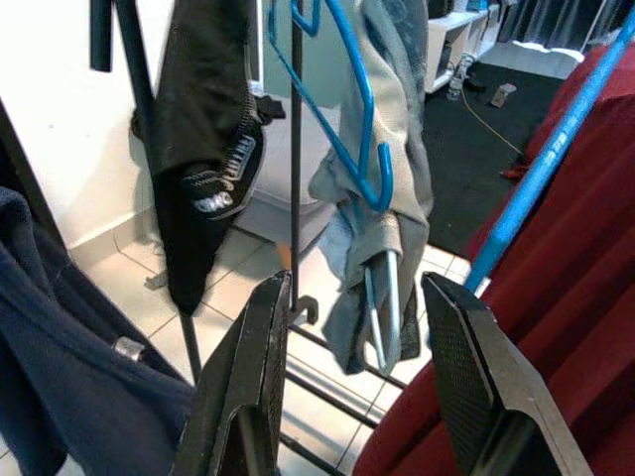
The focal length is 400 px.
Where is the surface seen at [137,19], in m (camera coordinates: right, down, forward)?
(-0.154, -0.183, 0.341)

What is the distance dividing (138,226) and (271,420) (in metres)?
1.186

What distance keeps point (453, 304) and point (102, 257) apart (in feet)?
3.850

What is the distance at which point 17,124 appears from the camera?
0.846 metres

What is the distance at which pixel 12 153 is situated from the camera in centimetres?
84.7

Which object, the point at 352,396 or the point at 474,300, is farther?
the point at 352,396

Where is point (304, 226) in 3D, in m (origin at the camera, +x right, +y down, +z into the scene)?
(-0.033, -0.015, 0.955)

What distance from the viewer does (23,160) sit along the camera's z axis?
87.1cm

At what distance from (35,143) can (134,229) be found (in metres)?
0.334

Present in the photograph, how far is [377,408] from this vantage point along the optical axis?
0.824 meters

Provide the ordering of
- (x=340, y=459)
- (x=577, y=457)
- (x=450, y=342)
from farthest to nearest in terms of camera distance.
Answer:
(x=340, y=459) > (x=450, y=342) > (x=577, y=457)

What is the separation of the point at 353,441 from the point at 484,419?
2.640 feet

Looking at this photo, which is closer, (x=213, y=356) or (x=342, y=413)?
(x=213, y=356)

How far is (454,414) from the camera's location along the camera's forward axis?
8.5 centimetres

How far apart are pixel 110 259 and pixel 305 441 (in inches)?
28.30

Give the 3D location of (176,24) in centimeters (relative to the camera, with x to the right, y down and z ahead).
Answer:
(-11.6, -17.1, 32.7)

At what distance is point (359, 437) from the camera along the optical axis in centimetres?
78.7

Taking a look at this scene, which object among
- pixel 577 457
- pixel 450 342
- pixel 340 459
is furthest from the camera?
pixel 340 459

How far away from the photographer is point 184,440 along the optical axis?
64 millimetres

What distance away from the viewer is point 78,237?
1.028 m

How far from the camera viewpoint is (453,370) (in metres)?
0.086

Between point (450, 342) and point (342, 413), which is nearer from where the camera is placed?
point (450, 342)
